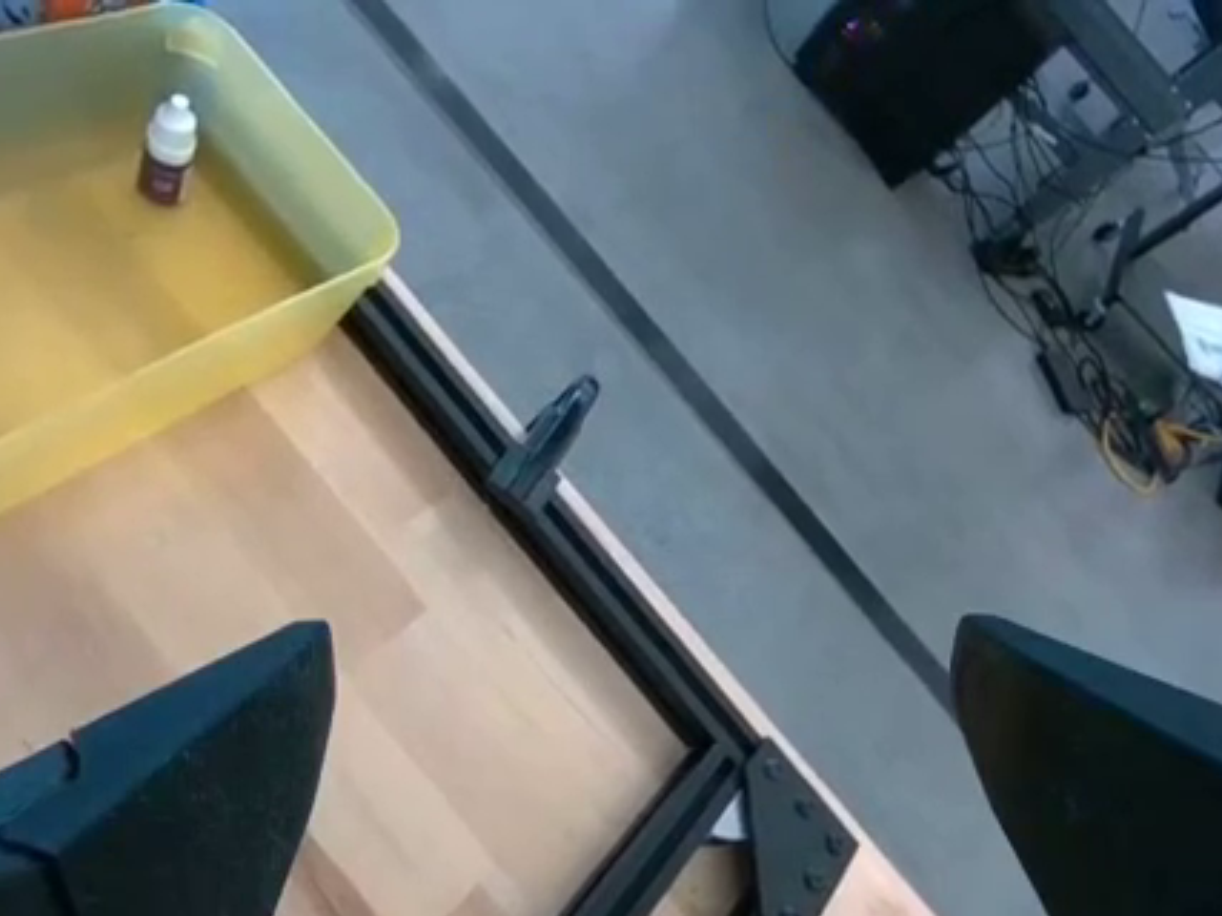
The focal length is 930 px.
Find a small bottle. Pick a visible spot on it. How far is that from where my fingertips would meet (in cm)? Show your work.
Where the fingertips would meet: at (666, 668), depth ≈ 10.9 cm
Small bottle: at (167, 158), depth ≈ 35.3 cm
Ahead = object depth − fingertip depth = 35.3 − 10.9 = 24.4 cm
Right of the fingertips ≈ -16.6 cm
Down from the fingertips ≈ -15.2 cm
Distance = √(ahead² + right² + down²) = √(24.4² + (-16.6)² + (-15.2)²) = 33.2 cm
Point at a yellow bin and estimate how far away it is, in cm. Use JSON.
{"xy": [7, 313], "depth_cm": 32.6}
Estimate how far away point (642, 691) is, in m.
0.388
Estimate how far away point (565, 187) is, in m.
1.819
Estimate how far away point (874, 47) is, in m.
2.298
